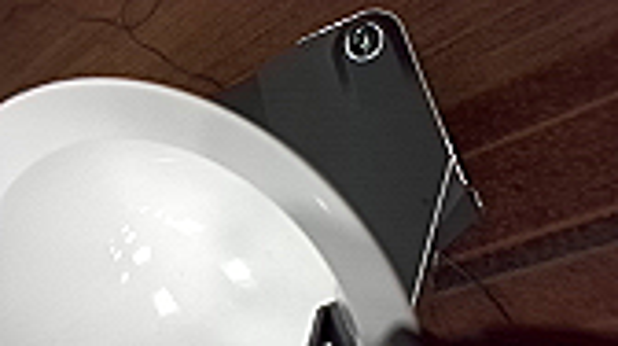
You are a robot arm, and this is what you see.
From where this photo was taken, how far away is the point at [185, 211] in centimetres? 16.2 cm
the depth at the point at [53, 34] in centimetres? 99.7 cm
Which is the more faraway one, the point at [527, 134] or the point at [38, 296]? the point at [527, 134]
